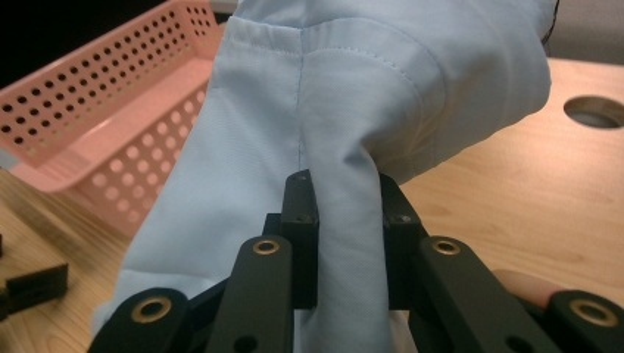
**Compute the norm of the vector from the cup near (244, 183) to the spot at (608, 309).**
I can't tell, because I don't see any cup.

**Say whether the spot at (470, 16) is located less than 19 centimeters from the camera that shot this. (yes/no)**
Yes.

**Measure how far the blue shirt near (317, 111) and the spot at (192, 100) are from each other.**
21.7 centimeters.

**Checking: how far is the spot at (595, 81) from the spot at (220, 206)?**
37.0 centimeters.

